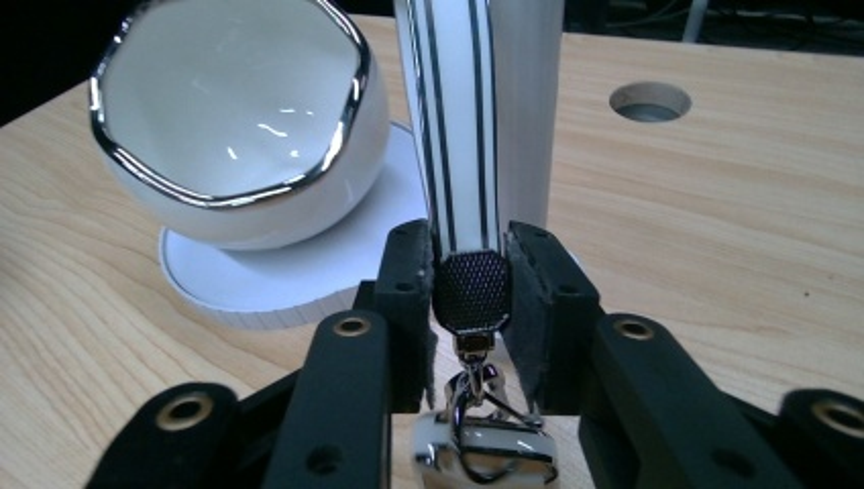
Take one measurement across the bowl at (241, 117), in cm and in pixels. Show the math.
Physical size ≈ 12.7 cm
Edge pixels: (92, 125), (388, 125)
Size in the image = 388 − 92 = 296 px
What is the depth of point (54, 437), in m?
0.20
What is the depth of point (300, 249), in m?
0.23
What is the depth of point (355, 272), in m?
0.22
